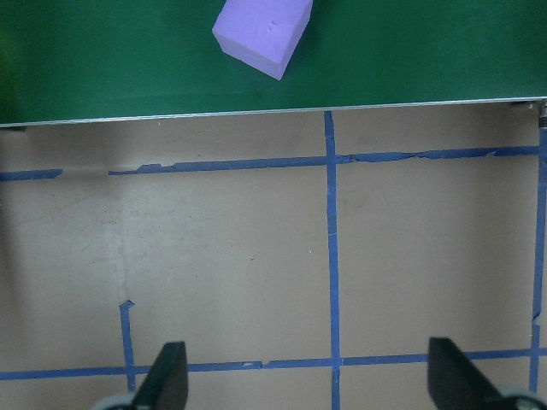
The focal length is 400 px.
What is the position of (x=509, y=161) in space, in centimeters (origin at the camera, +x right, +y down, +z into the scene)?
(26.2, -4.9, 44.4)

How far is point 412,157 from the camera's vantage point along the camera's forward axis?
0.44m

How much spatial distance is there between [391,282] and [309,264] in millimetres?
98

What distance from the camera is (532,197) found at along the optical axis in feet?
1.47

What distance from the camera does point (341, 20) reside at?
35.5cm

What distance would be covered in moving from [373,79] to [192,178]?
0.22 m

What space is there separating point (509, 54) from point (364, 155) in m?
0.16

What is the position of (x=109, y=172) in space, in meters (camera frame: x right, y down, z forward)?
(-0.189, -0.037, 0.446)

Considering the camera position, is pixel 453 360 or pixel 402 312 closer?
pixel 453 360

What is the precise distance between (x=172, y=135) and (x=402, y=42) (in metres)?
0.26

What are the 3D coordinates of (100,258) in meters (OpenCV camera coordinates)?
(-0.205, 0.063, 0.459)

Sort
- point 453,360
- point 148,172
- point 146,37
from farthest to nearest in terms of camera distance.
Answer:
point 148,172, point 146,37, point 453,360

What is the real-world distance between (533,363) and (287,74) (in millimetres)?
446

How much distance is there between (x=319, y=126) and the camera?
44.0cm

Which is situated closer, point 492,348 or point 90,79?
point 90,79

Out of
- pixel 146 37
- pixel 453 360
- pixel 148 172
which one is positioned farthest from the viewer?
pixel 148 172

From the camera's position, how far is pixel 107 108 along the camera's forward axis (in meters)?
0.36

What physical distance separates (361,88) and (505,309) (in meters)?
0.32

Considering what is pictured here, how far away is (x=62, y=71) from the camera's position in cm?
35.9

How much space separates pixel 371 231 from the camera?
454 millimetres

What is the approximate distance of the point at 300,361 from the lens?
1.554ft

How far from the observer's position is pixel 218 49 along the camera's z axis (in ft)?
1.16

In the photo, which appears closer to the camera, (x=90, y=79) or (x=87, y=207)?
(x=90, y=79)
